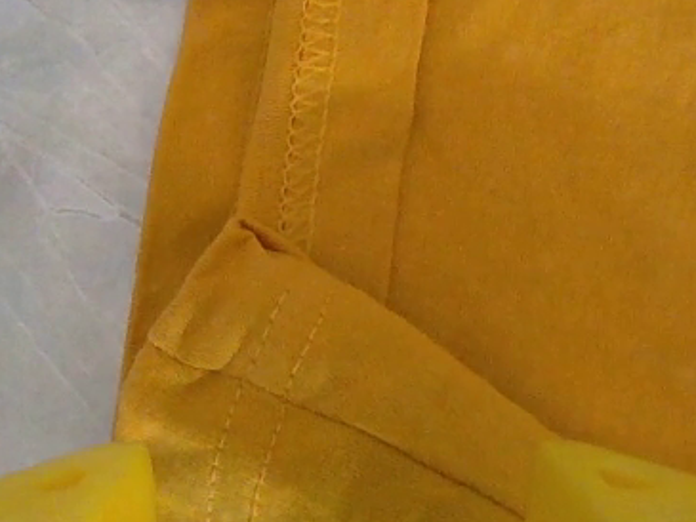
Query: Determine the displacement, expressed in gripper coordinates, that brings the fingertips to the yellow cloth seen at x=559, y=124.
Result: 3.9 centimetres to the right; 2.6 centimetres up; 5.6 centimetres forward
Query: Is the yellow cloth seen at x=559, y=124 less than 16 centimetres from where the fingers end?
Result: yes
